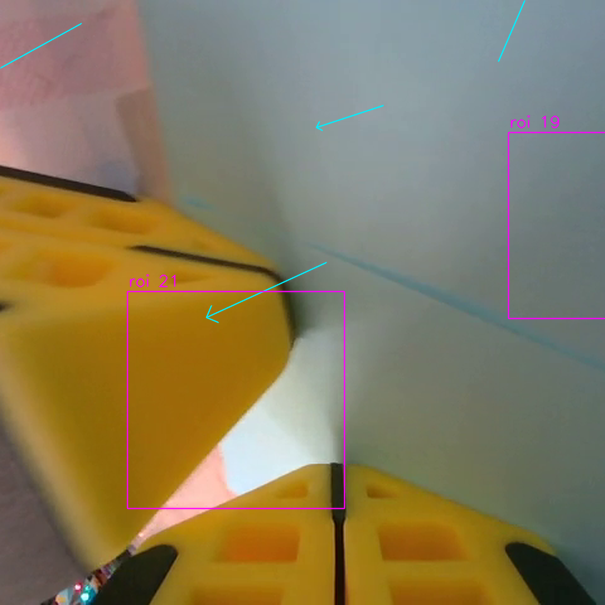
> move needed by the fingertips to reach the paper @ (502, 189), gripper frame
Right 15 millimetres, up 61 millimetres and back 19 millimetres.
